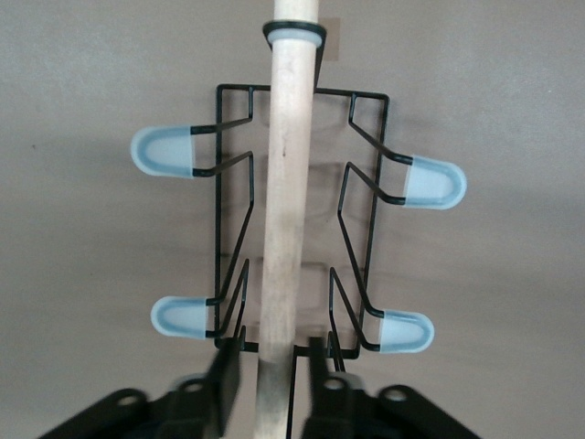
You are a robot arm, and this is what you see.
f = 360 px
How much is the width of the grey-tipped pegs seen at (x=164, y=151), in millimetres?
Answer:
approximately 24 millimetres
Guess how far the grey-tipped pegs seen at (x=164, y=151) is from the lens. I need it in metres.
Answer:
approximately 0.136 metres
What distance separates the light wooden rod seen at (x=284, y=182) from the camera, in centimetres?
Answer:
approximately 11.7 centimetres
